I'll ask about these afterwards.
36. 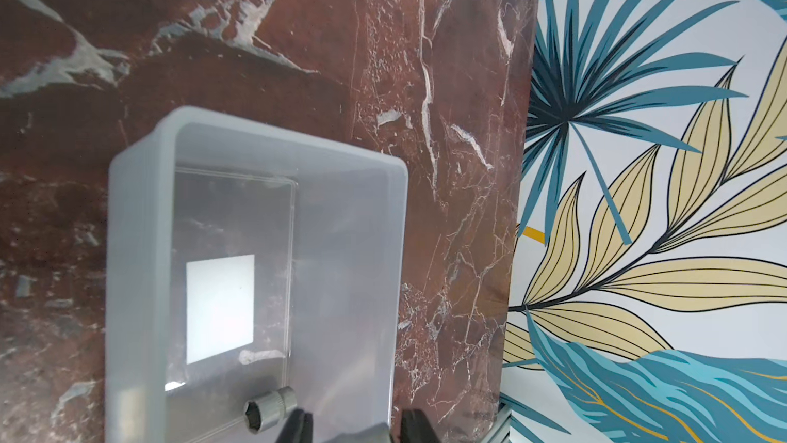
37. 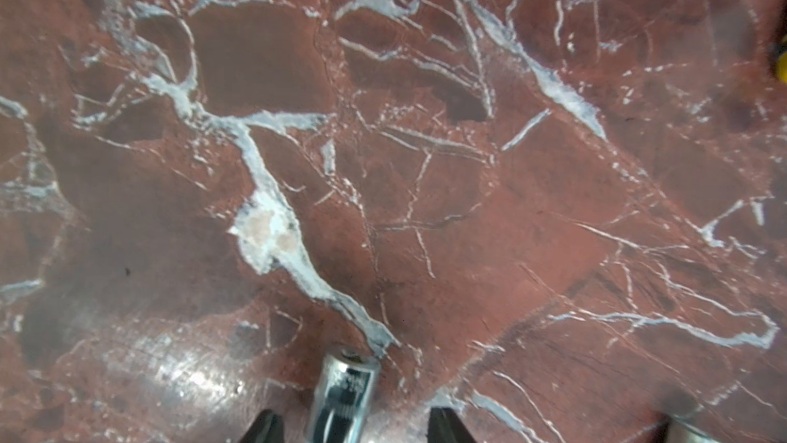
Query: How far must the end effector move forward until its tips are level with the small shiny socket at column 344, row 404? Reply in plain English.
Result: Projected onto the approach axis, the distance from the fingertips to the small shiny socket at column 344, row 404 comes to 0.3 inches.
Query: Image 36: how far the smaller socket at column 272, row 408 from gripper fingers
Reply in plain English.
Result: The gap between the jaw tips and the smaller socket at column 272, row 408 is about 4.1 inches.
